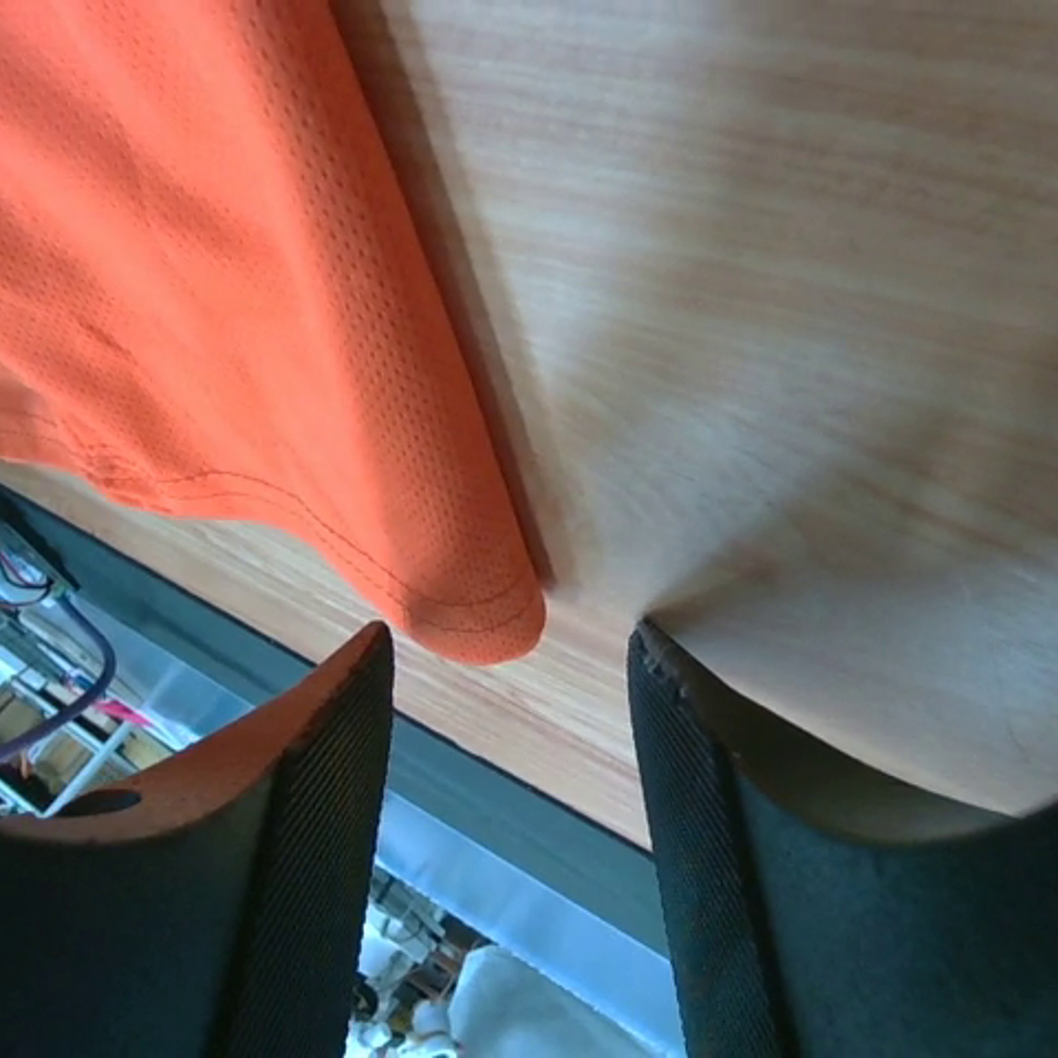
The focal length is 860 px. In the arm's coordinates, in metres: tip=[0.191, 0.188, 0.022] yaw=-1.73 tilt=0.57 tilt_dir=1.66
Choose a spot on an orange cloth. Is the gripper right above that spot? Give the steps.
Orange cloth: pixel (128, 203)
Spot straight below the gripper: (513, 641)
Gap right in the image ≈ -0.067 m
Gap up in the image ≈ 0.060 m
Image right, in the arm's axes = (cos(yaw), sin(yaw)) = (cos(-1.73), sin(-1.73)) = (-0.159, -0.987)
Image up, in the arm's axes = (-sin(yaw), cos(yaw)) = (0.987, -0.159)
Move = gap right × image right + gap up × image up = -0.067 × (-0.159, -0.987) + 0.060 × (0.987, -0.159) = (0.070, 0.057) m
Goal = tip + move = (0.191, 0.188) + (0.070, 0.057) = (0.261, 0.245) m
Length of the move = √(0.070² + 0.057²) = 0.090 m
Lined up (within 0.02 m)? 0.090 ≥ 0.02, so no
